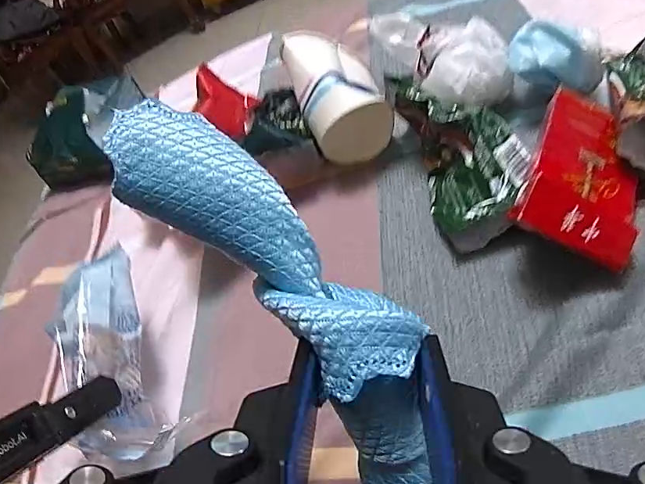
Answer farther or closer: relative to the camera, which way must the twisted blue cloth @ x=181, y=172 move to reach the paper cup? Answer: farther
Toward which side of the frame must the twisted blue cloth @ x=181, y=172 be moved to get to the paper cup? Say left or right. Answer: right
From what you can see, is the paper cup narrow enough to fit between fingers opened to 0.1 m? (yes/no) Answer: yes
